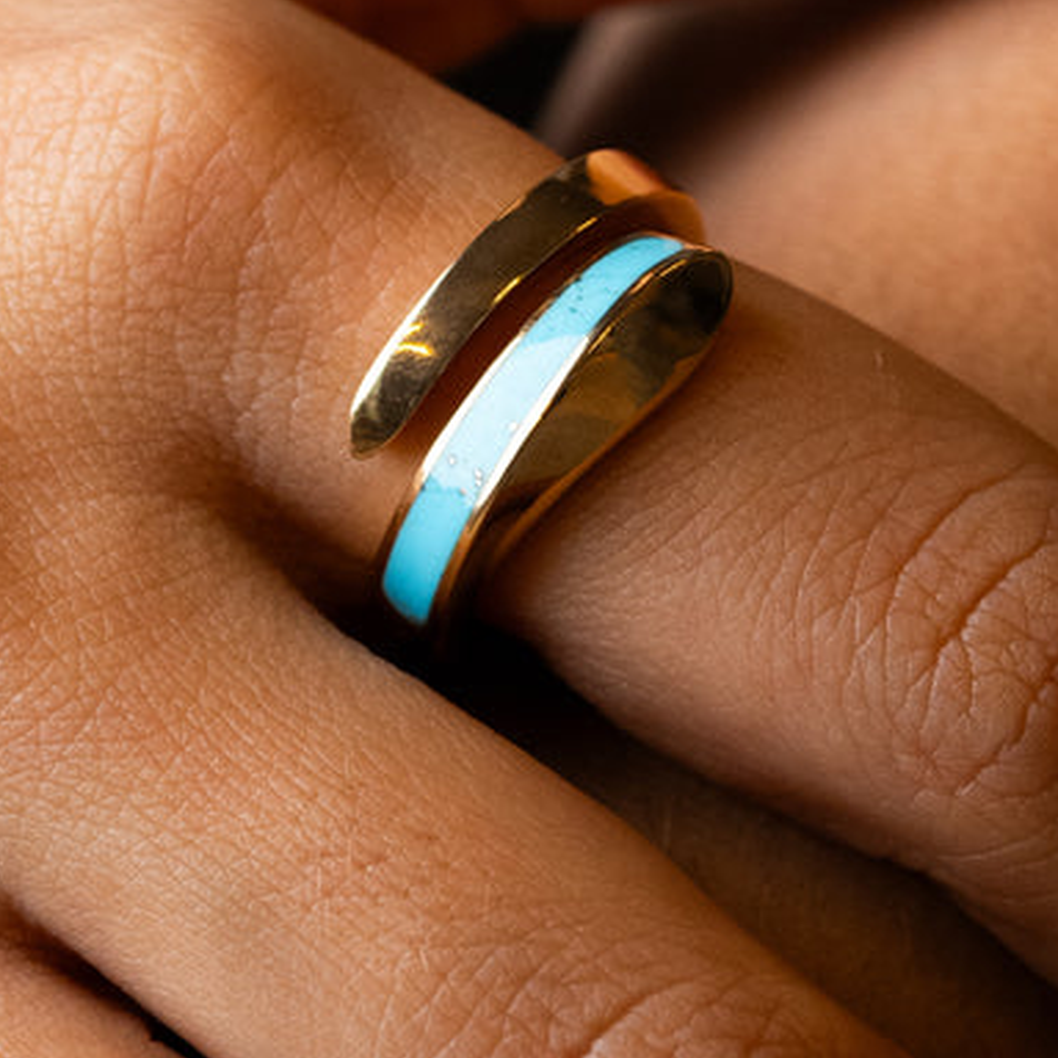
How far does the gold ring at (534, 366) lie from the point of view of this shot? The camera sees the gold ring at (534, 366) at a depth of 13.0 centimetres.
From this vantage point, how far off is the point at (410, 946)? The distance from the camera to the point at (410, 946) is 12.8 centimetres.
does the point at (117, 92) exceed 8 centimetres in distance from the camera yes
What's the camera's distance to the point at (189, 169)? The point at (189, 169) appears at a camera distance of 13.5 centimetres.
Say the depth of the point at (139, 758). The distance from the camera to the point at (139, 758) is 13.0 centimetres.
